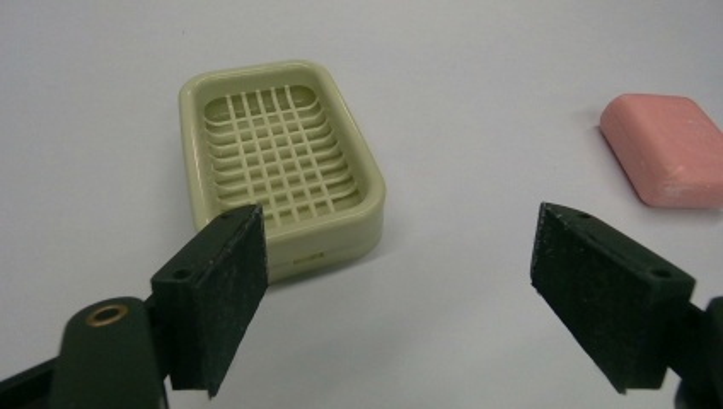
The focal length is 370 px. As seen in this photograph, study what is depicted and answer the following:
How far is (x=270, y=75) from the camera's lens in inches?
8.61

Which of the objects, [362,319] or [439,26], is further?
[439,26]

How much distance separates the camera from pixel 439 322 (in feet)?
0.55

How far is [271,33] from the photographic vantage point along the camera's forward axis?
0.29 m

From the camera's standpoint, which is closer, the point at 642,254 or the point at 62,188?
the point at 642,254

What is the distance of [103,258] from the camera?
174 mm

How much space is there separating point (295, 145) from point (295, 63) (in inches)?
2.18

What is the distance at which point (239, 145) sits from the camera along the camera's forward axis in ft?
0.65

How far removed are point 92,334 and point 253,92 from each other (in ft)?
0.61

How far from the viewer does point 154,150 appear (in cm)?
21.5

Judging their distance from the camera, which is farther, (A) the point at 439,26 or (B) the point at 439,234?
(A) the point at 439,26

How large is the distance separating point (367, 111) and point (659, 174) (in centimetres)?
17.3

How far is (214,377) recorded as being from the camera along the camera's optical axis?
2.76 inches

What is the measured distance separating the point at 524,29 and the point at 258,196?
28.7 cm

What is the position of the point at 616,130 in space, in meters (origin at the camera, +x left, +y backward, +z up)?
(-0.162, -0.234, 0.047)

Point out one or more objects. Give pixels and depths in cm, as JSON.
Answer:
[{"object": "soap dish", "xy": [277, 162], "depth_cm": 19.3}]

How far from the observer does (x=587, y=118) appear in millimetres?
260

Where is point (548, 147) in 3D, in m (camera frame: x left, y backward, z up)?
(-0.121, -0.240, 0.037)
